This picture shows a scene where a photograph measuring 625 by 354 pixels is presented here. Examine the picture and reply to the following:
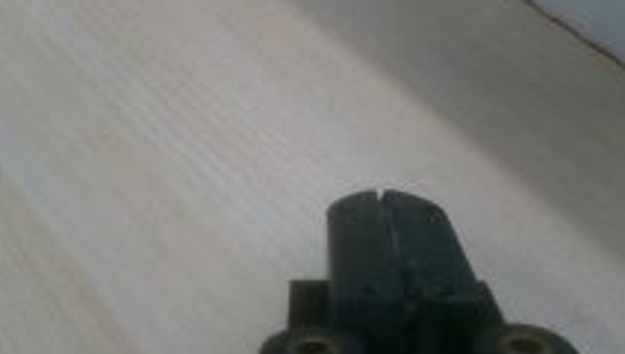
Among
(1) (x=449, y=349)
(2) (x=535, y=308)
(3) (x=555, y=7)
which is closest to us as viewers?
(1) (x=449, y=349)

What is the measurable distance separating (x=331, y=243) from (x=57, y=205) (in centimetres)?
7.8

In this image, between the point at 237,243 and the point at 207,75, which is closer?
the point at 237,243

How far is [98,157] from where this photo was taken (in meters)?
0.144

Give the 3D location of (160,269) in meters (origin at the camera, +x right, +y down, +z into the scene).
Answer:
(-0.031, 0.019, 0.129)

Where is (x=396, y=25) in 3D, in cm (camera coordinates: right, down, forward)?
(2.0, -3.6, 15.4)

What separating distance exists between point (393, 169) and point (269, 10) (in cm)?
5.5

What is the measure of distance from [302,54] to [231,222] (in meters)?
0.046

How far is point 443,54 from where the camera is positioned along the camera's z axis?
0.149 meters

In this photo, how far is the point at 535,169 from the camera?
132 mm

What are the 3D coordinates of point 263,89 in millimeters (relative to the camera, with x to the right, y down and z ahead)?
(-11, -20, 149)

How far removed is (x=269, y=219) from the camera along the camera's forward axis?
132 mm

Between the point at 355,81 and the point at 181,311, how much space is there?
0.064 meters

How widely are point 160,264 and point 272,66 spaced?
0.175ft

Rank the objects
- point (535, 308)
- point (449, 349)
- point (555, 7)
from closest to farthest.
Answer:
point (449, 349) < point (535, 308) < point (555, 7)

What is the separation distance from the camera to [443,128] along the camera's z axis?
13.9 centimetres

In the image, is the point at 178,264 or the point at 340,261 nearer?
the point at 340,261

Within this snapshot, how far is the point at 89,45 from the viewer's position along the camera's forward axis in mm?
161

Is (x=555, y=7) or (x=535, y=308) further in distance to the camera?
(x=555, y=7)

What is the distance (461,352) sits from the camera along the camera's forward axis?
2.91 inches

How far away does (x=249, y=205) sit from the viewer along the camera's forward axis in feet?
0.441

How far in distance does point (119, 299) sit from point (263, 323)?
30 mm

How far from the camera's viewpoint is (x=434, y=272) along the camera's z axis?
0.080m
